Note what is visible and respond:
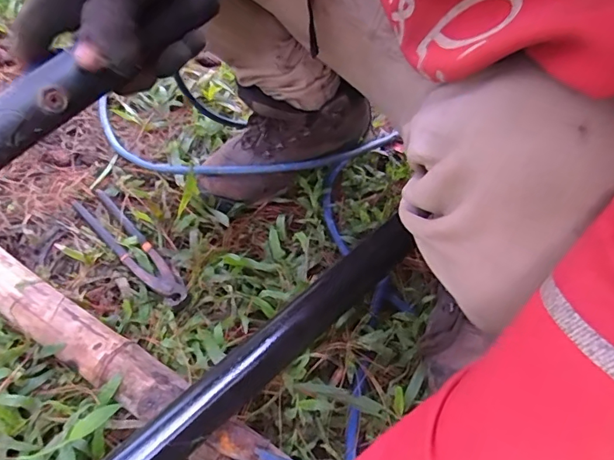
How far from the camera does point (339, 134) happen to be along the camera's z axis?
25.15 inches

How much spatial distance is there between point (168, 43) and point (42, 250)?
392 mm

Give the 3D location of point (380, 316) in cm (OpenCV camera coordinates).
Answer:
(8.8, 10.4, 56.3)

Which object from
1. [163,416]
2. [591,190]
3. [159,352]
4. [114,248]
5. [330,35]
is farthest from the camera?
[114,248]

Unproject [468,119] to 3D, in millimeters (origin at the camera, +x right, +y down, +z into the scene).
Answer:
(70, -48, 203)

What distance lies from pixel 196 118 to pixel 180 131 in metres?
0.032

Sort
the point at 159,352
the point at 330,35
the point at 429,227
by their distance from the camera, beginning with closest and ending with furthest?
the point at 429,227 → the point at 330,35 → the point at 159,352

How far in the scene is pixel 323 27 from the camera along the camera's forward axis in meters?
0.454

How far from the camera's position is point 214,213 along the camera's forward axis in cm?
61.6

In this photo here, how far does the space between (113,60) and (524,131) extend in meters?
0.241

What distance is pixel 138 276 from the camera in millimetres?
571

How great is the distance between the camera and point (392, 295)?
587 mm

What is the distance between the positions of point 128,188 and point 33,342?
0.237 meters

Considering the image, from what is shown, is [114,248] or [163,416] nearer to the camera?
[163,416]

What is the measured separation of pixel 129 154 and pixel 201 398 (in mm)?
420

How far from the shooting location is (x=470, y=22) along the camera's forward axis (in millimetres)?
226

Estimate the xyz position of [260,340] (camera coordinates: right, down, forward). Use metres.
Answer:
(-0.043, 0.103, 0.435)

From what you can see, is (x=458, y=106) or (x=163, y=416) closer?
(x=458, y=106)

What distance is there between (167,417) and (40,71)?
282 mm

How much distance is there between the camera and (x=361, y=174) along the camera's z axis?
666 mm

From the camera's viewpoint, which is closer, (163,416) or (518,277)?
(518,277)

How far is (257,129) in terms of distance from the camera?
0.620 meters

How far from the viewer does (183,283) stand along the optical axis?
577mm
